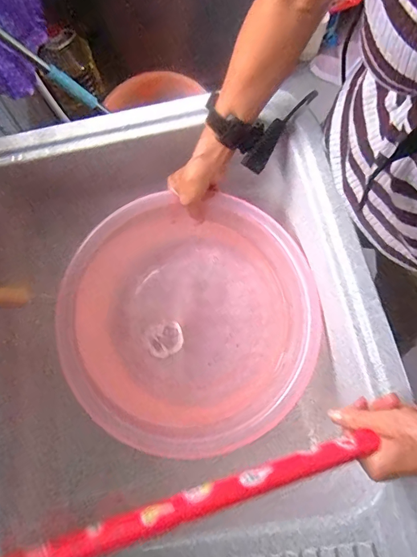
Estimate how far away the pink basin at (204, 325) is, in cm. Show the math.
Edges: (54, 325), (323, 325)
Physical span ≈ 39.4 cm
Span in pixels = 323 − 54 = 269 px
Focal length ≈ 400 px
Depth = focal length × physical span ÷ span in pixels = 400 × 39.4 ÷ 269 = 58.6 cm
